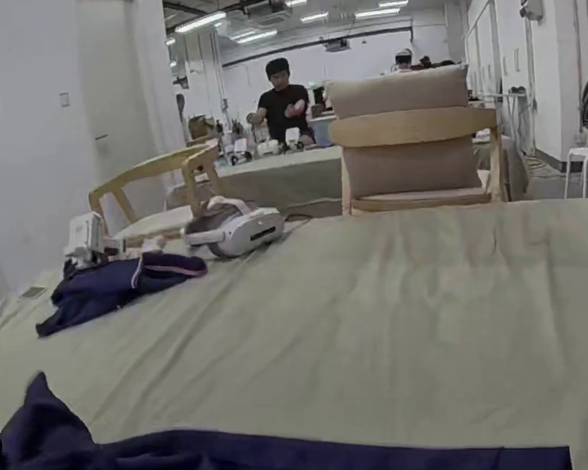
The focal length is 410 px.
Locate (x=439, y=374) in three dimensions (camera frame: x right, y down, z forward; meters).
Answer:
(0.146, 0.142, 0.378)

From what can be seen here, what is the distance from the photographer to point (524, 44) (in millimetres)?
3839

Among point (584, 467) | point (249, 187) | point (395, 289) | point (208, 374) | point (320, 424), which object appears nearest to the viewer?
point (584, 467)

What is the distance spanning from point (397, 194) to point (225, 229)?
618 millimetres

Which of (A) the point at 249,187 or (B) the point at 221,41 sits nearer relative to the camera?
(A) the point at 249,187

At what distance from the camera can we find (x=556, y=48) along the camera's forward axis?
2.874 m

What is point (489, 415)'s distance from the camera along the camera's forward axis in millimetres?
304

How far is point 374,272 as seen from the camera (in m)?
0.666

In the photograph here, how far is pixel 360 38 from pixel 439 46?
4.537 ft

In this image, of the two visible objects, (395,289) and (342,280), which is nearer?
(395,289)

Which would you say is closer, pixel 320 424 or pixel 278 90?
pixel 320 424

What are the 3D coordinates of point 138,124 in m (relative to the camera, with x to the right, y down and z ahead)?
(-1.461, -1.032, 3.595)

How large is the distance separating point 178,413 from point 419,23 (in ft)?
25.087

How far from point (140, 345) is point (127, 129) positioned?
3.280 m

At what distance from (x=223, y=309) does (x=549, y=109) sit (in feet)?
12.694

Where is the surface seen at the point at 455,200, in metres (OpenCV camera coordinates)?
(0.492, -0.118, 1.192)

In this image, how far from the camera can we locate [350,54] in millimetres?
6611

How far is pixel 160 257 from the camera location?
0.878 metres

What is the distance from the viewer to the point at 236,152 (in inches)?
123.51

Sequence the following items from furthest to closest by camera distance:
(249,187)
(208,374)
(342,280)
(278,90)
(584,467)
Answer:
(278,90) → (249,187) → (342,280) → (208,374) → (584,467)

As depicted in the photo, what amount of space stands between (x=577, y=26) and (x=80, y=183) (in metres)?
4.137

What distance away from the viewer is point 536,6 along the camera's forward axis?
3036 millimetres

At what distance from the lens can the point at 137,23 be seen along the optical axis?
3513 millimetres
